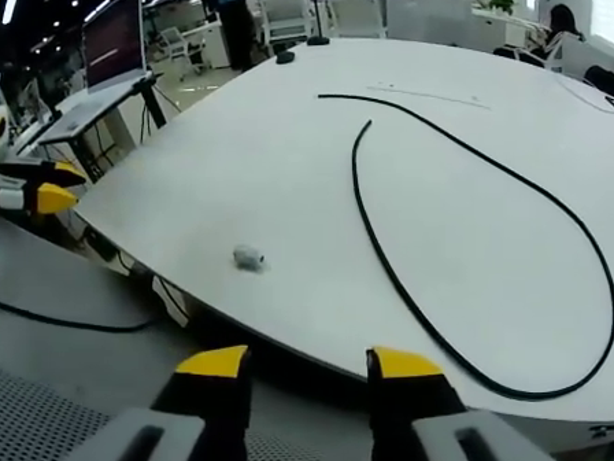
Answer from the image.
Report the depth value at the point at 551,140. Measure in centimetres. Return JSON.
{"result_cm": 38.5}
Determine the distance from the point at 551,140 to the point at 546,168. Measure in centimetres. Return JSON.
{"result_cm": 11.7}
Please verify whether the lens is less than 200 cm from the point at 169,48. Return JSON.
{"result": false}
